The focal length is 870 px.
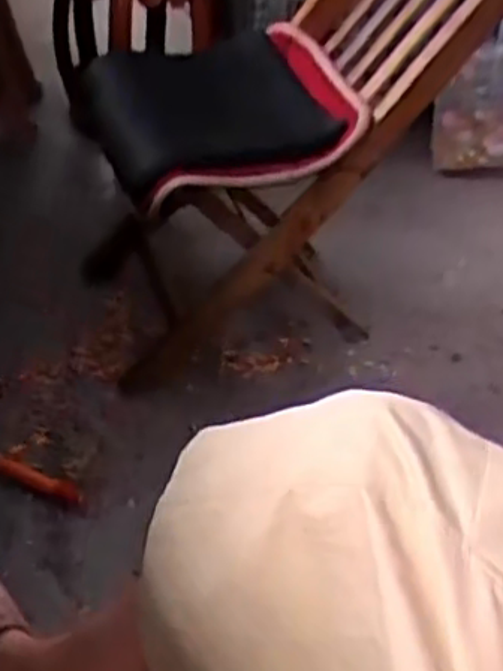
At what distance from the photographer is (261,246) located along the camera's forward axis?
1195 millimetres

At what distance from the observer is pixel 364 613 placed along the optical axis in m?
0.54

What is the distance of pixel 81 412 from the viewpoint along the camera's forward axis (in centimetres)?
126.9

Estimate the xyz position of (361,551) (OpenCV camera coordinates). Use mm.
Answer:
(69, 137, 542)

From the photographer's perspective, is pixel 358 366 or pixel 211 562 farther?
pixel 358 366

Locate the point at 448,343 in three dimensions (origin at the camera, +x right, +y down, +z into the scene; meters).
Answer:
(0.316, 0.016, 1.428)

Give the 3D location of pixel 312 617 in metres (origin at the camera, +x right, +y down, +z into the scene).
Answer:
(0.040, 0.187, 0.561)

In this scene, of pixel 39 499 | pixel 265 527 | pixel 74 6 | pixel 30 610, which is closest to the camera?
pixel 265 527

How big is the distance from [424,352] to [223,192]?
1.540ft

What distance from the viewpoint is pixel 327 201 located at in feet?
3.81

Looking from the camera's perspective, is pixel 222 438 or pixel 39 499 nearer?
pixel 222 438

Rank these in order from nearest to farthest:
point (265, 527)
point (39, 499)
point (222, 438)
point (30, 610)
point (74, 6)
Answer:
1. point (265, 527)
2. point (222, 438)
3. point (30, 610)
4. point (39, 499)
5. point (74, 6)

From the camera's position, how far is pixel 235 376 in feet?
4.32

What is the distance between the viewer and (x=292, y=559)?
56.2cm

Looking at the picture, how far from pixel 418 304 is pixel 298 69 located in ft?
1.38

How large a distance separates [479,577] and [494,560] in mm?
13

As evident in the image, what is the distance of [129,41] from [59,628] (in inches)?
47.84

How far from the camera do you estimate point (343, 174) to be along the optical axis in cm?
114.9

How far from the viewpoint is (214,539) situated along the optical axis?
1.968ft

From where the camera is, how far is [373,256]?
1633 mm

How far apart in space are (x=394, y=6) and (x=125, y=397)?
0.66 meters

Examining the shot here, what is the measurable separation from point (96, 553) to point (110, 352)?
1.263 ft

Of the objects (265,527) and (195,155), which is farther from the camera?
(195,155)
